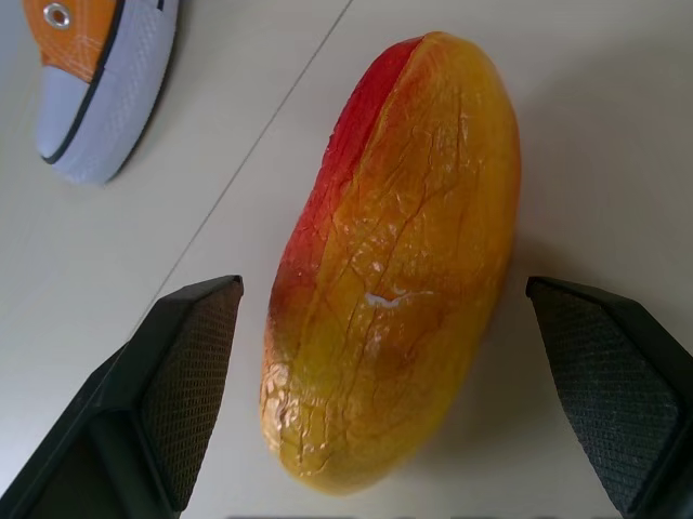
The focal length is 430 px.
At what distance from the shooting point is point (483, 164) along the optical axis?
8.3 centimetres

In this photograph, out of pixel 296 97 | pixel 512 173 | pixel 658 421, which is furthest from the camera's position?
pixel 296 97

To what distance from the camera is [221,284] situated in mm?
85

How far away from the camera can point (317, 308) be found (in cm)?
8.4

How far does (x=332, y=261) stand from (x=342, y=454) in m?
0.039

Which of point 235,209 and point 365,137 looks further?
point 235,209

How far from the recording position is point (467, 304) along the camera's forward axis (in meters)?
0.083

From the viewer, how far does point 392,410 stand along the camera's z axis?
83 mm

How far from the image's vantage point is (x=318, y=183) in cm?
9.2

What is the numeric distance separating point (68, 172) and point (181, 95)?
0.279 feet

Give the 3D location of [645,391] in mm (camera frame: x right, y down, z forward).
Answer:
(45, 20, 64)

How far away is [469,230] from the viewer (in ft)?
0.268

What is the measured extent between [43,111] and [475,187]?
263mm

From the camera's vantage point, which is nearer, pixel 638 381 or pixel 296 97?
pixel 638 381

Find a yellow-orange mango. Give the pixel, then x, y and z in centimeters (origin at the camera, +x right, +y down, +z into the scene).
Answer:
[402, 260], at (1.0, 0.0, 8.0)

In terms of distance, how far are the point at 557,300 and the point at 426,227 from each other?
3.0 cm

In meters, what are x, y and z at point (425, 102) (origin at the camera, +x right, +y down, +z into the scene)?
(0.015, -0.031, 0.082)

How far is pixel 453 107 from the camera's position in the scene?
83mm
